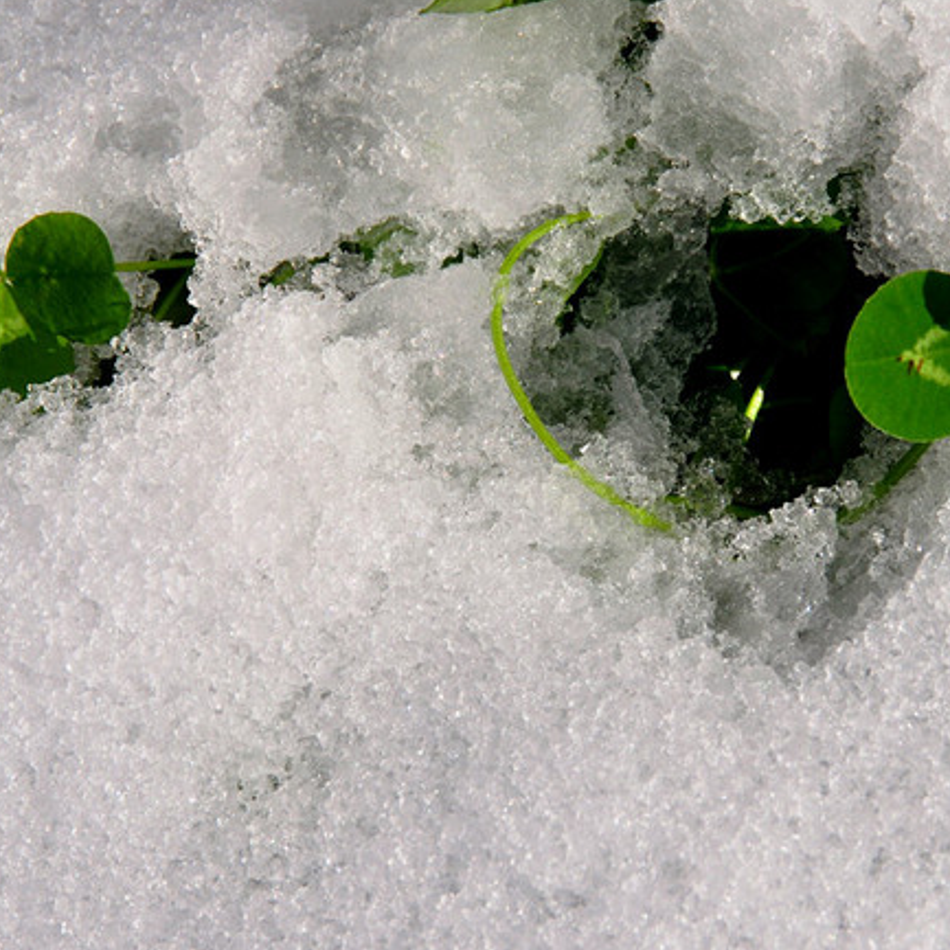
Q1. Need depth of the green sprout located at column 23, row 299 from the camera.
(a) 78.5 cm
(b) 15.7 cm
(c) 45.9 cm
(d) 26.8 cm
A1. b

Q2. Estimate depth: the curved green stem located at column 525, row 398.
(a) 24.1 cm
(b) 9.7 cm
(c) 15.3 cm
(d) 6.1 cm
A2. c

